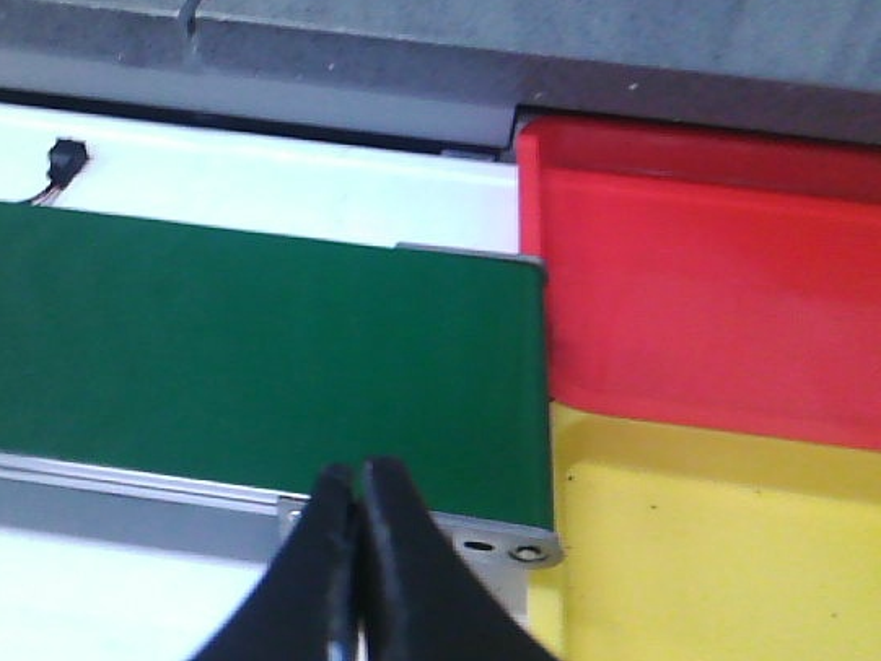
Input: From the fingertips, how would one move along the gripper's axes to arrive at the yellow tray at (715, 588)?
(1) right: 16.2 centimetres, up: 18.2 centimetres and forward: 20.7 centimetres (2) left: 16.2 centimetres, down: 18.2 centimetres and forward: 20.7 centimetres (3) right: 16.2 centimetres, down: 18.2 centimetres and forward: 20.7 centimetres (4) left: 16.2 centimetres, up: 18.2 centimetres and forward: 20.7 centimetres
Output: (3) right: 16.2 centimetres, down: 18.2 centimetres and forward: 20.7 centimetres
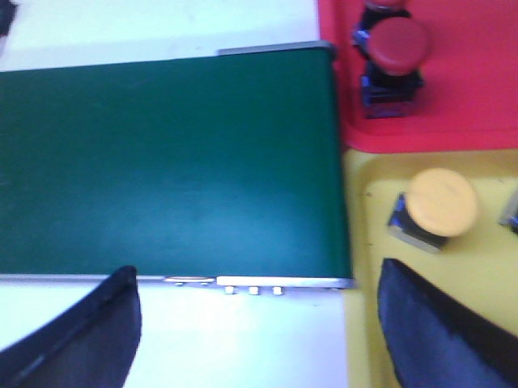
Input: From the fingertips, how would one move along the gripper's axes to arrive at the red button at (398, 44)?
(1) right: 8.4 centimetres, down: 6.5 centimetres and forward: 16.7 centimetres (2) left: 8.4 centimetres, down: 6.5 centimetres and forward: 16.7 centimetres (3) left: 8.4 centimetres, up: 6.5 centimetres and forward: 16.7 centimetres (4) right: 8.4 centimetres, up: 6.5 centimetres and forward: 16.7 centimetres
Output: (4) right: 8.4 centimetres, up: 6.5 centimetres and forward: 16.7 centimetres
